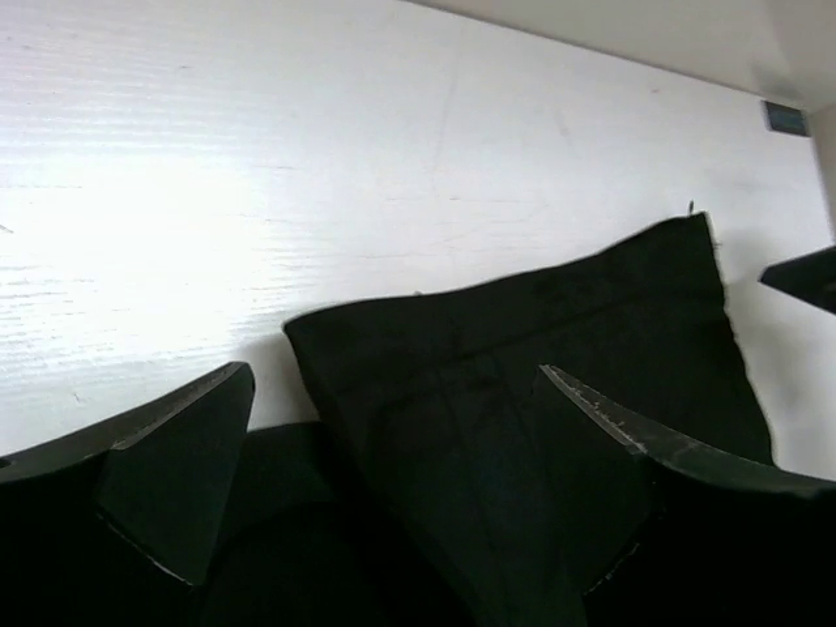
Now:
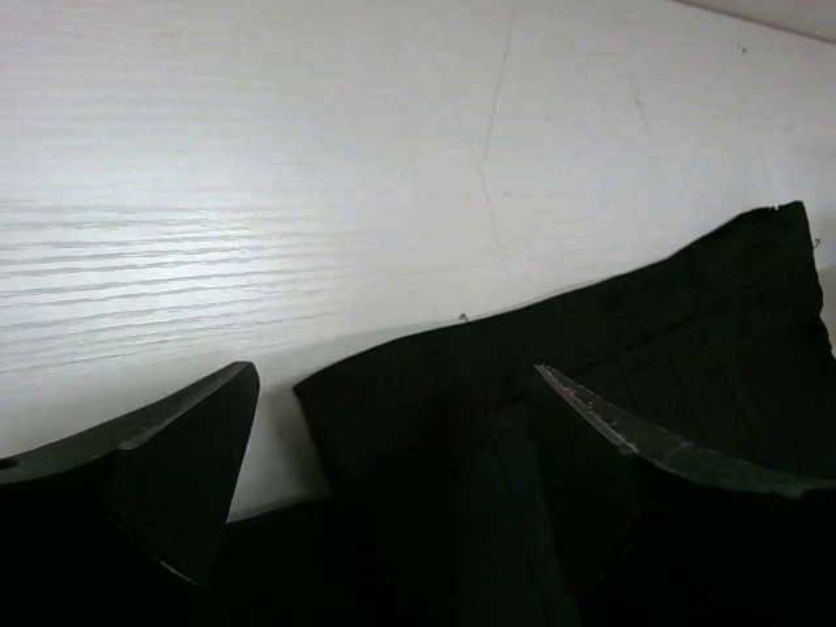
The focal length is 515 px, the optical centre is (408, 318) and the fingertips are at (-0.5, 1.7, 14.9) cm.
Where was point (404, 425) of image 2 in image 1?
[371, 368]
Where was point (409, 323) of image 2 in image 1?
[373, 295]
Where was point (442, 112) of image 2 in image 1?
[401, 131]
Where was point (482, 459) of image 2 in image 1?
[433, 401]
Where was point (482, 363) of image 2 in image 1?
[433, 328]
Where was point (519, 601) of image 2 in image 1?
[466, 520]
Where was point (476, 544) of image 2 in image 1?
[429, 468]
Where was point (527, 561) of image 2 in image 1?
[472, 487]
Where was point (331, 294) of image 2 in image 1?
[309, 270]
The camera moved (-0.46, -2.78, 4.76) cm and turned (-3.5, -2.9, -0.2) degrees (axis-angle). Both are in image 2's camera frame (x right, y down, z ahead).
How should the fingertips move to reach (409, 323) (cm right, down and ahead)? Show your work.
In image 1: (373, 295)
Lens distortion: small
With the camera's turn undone = (373, 295) rotated by (3.5, 2.9, 0.2) degrees = (399, 263)
Shift in y = 263 − 323 = -60 px
Pixels from centre = 263 − 318 = -55 px
Depth = (focal length × move down − pixels from centre × move ahead) / shift = (515 × (-2.78) − (-55) × 4.76) / (-60) = (-1431.7 − (-261.8)) / (-60) = -1169.9 / (-60) = 19.5 cm
Right of the camera = (x − centre x) × depth / focal length = (409 − 408) × 19.5 / 515 = 0.0 cm
Down from the camera = (y − centre y) × depth / focal length = (323 − 318) × 19.5 / 515 = 0.2 cm
From the fingertips = (right, down, depth) − fingertips = (0.0, 0.2, 19.5) − (-0.5, 1.7, 14.9) = (0.5, -1.5, 4.6) cm
Between the fingers? no
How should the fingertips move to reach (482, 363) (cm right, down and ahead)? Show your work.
In image 1: (433, 328)
Lens distortion: small
With the camera's turn undone = (433, 328) rotated by (3.5, 2.9, 0.2) degrees = (459, 297)
Shift in y = 297 − 363 = -66 px
Pixels from centre = 297 − 318 = -21 px
Depth = (focal length × move down − pixels from centre × move ahead) / shift = (515 × (-2.78) − (-21) × 4.76) / (-66) = (-1431.7 − (-99.96)) / (-66) = -1331.74 / (-66) = 20.2 cm
Right of the camera = (x − centre x) × depth / focal length = (482 − 408) × 20.2 / 515 = 2.9 cm
Down from the camera = (y − centre y) × depth / focal length = (363 − 318) × 20.2 / 515 = 1.8 cm
From the fingertips = (right, down, depth) − fingertips = (2.9, 1.8, 20.2) − (-0.5, 1.7, 14.9) = (3.4, 0.1, 5.3) cm
Between the fingers? no
